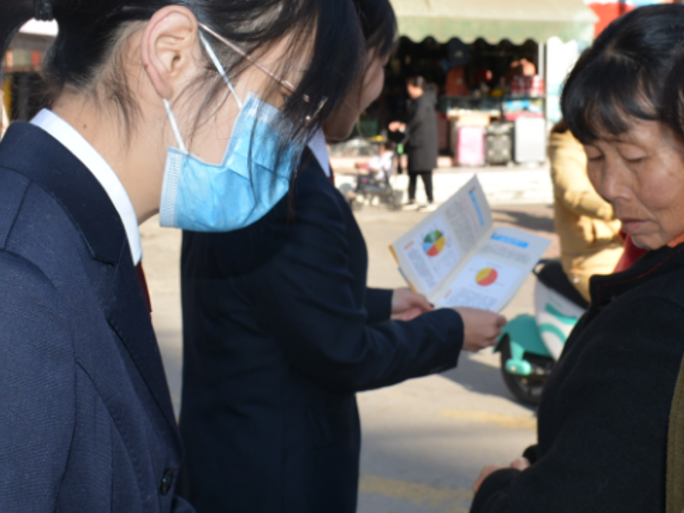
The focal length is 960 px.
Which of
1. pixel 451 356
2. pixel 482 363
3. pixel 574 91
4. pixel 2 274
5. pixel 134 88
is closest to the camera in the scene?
pixel 2 274

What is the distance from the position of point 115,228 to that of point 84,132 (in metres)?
0.16

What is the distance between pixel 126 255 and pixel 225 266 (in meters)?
0.89

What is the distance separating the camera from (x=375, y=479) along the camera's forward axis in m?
4.03

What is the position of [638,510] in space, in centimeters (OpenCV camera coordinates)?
(41, 36, 133)

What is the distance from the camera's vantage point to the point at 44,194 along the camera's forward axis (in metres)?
1.09

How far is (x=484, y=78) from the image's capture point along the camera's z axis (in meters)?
13.6

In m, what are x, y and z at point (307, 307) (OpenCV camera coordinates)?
(-0.07, 0.10, 1.97)

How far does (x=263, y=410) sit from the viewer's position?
2.09m

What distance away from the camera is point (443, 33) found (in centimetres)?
1098

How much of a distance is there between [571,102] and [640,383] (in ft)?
2.24

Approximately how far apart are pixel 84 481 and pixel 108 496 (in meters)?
0.04

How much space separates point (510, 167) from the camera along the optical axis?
13.1 metres

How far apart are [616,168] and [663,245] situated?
0.55 ft

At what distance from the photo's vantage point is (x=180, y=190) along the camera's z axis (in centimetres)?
134

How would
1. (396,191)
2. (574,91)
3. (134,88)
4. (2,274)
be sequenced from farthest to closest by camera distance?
1. (396,191)
2. (574,91)
3. (134,88)
4. (2,274)

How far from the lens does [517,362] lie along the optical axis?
4699mm

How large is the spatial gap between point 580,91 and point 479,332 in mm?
790

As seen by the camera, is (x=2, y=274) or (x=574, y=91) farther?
(x=574, y=91)

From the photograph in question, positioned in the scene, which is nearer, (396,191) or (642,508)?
(642,508)

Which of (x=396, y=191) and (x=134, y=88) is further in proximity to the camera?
(x=396, y=191)

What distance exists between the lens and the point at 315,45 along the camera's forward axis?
1.37 m

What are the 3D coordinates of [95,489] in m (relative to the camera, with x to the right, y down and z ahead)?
(-0.25, 0.23, 1.03)
